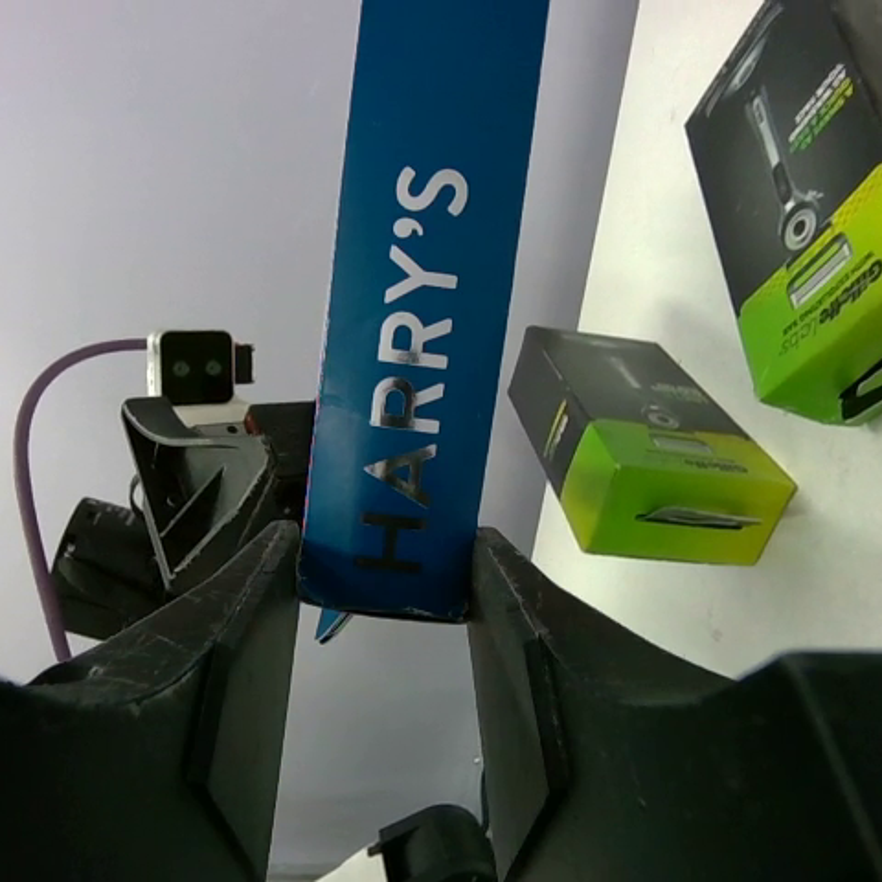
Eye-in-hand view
Prompt: If the photo were mistakenly rotated 180 degrees and then flipped top-to-bottom, which side of centre would the green box at 653,469 be on, right or left? Answer in JSON.
Response: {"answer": "left"}

Prompt: Starting at the middle of the photo, does the path to the green box at 653,469 head away from or towards the left border? Answer in JSON.
Response: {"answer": "away from"}

